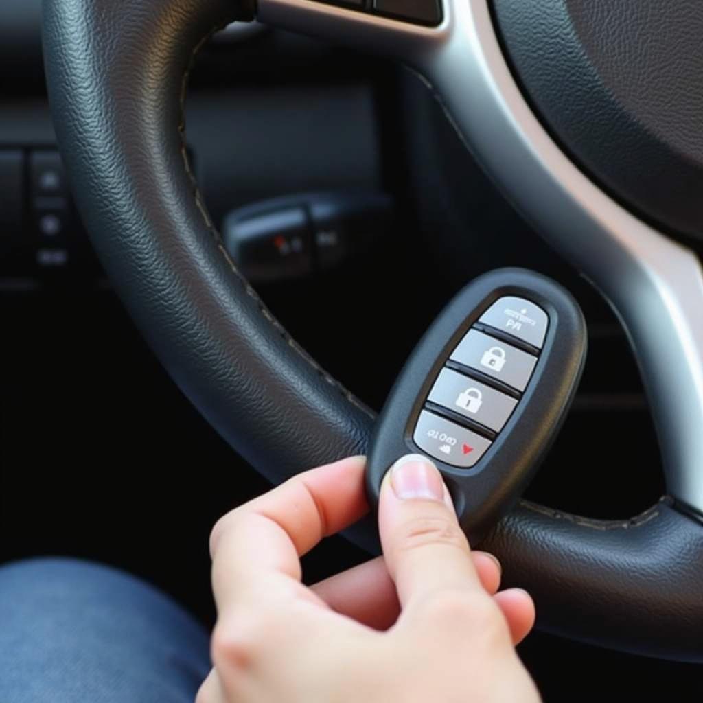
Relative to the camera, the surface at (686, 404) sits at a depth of 507 millimeters.
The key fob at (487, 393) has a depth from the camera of 467 millimeters.
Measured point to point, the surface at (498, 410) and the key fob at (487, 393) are 6 millimeters apart.
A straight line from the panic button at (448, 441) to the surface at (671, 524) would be 76 millimeters long.
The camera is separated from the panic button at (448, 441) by 459 millimeters.
